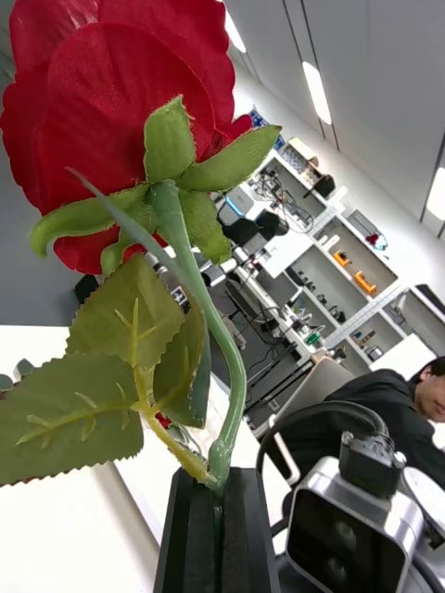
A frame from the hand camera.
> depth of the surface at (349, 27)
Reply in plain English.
The z-distance from the camera to the surface at (349, 27) is 132.4 inches.
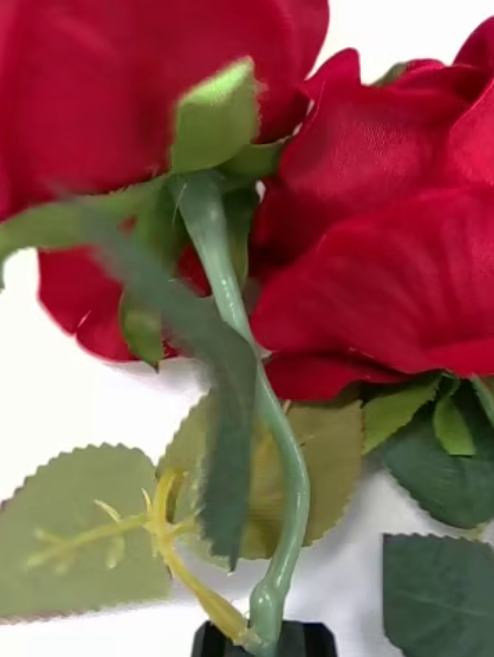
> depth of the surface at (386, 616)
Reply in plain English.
The z-distance from the camera to the surface at (386, 616) is 4.9 inches.
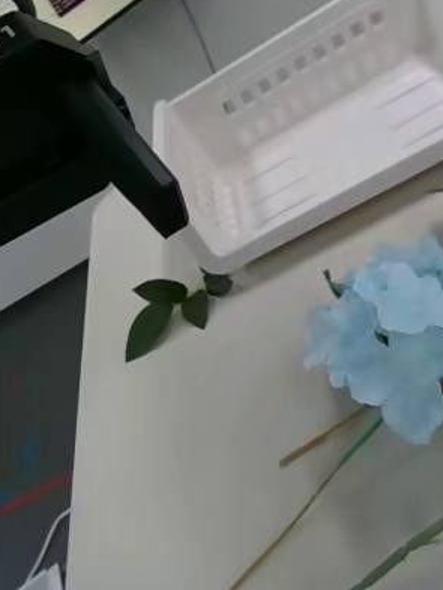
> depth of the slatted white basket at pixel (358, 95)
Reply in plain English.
The z-distance from the camera to the slatted white basket at pixel (358, 95) is 29.7 inches.
